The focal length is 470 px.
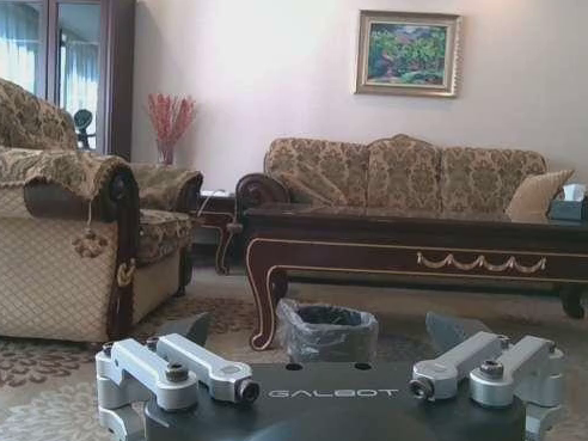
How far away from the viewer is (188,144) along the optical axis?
3.75m

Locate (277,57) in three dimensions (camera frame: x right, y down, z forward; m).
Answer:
(-0.127, -1.276, 3.676)

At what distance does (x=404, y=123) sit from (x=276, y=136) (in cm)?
100.8

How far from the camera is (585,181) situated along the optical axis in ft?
11.59

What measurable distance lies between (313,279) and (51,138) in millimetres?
1617

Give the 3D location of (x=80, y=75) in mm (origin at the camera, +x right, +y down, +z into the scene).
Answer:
(-1548, -1050, 3383)

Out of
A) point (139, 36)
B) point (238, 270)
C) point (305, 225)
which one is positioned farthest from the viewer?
point (139, 36)

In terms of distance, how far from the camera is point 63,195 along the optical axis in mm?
1383

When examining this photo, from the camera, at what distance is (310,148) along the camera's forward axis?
3439 millimetres

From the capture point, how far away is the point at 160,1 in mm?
3679

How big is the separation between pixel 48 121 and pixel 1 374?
4.033ft

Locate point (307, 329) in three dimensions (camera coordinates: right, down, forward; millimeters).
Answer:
(34, 267, 1161)

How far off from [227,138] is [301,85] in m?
0.72

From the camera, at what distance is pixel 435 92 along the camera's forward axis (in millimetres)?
3639

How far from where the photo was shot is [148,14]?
12.101 feet

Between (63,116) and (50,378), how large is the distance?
1400 mm

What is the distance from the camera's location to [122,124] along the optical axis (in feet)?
11.69

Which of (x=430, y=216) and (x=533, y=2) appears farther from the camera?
(x=533, y=2)

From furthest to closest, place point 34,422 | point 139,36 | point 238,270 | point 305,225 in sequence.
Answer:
point 139,36 → point 238,270 → point 305,225 → point 34,422

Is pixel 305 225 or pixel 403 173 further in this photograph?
pixel 403 173

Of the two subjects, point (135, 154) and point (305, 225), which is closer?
point (305, 225)

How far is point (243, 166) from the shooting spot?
12.174 feet

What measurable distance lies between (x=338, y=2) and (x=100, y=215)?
290.7 centimetres
